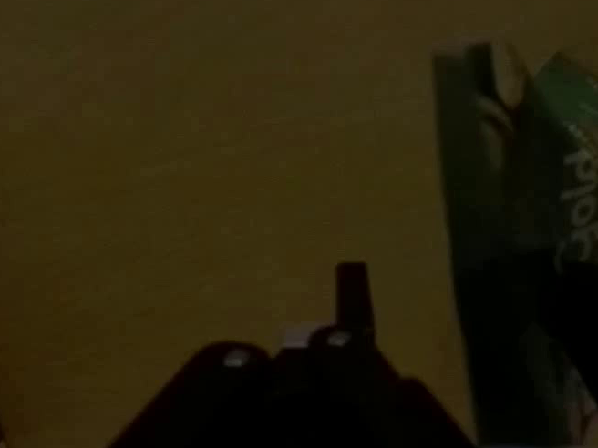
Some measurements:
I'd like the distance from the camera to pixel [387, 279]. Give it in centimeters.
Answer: 31.6 centimeters.
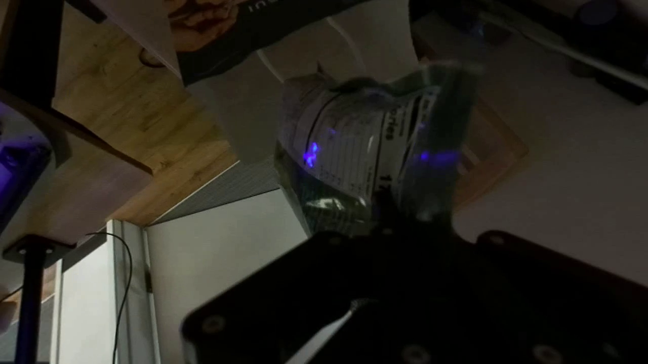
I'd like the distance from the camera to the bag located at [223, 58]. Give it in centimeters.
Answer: 32.7 centimeters.
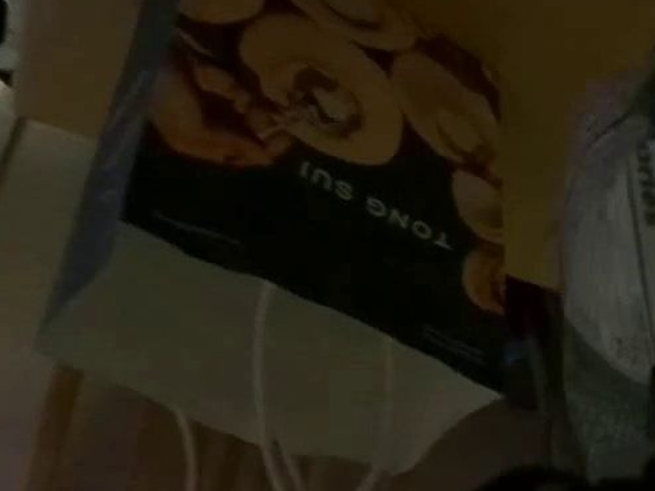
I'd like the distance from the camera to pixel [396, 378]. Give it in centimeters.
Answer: 51.0 centimeters.
